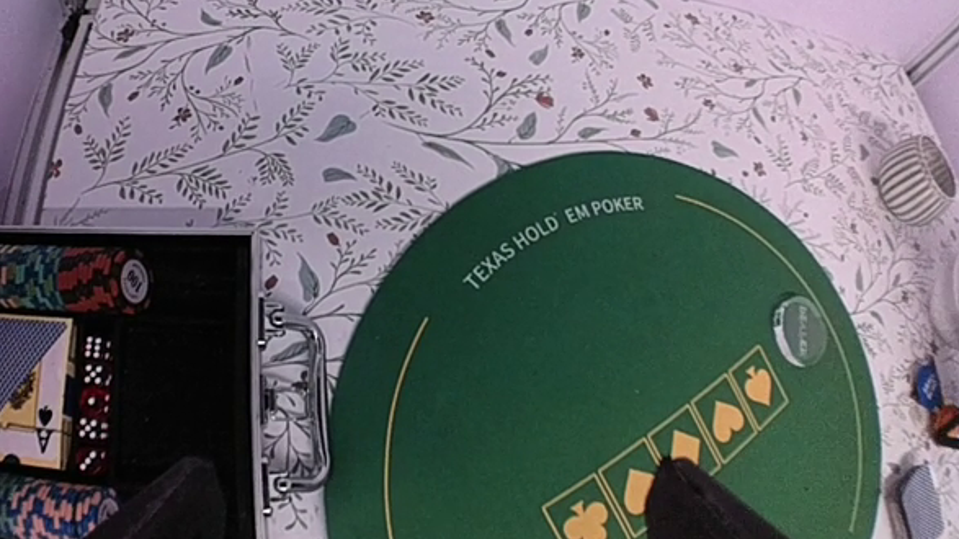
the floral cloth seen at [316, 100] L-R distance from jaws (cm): left 8.9
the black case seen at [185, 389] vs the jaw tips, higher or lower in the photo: higher
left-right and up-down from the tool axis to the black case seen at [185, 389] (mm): left 146, down 133
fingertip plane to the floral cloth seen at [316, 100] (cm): 34.1
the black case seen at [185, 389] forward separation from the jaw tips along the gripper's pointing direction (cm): 15.8
